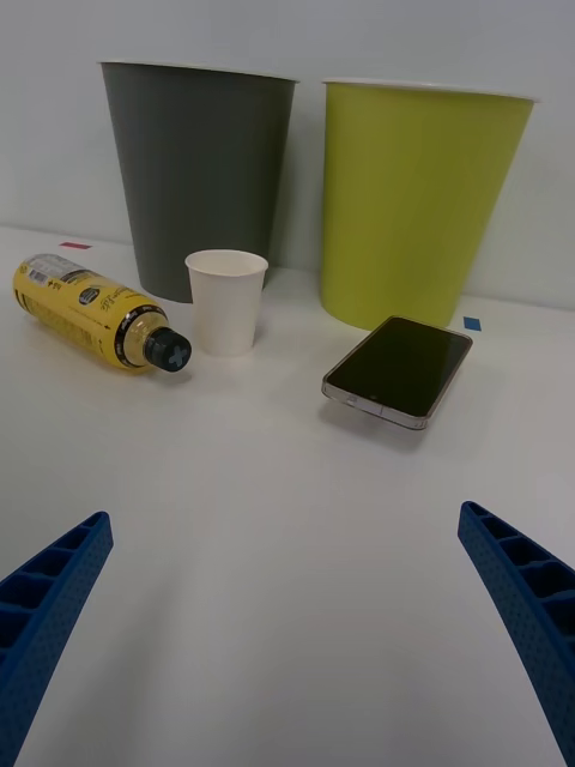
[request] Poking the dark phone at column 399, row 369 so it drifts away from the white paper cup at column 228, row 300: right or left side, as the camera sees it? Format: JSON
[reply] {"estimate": "left"}
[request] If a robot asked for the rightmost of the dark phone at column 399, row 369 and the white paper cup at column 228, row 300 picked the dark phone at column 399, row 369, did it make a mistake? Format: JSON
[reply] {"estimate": "no"}
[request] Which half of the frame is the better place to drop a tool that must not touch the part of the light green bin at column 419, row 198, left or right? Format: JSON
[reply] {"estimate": "left"}
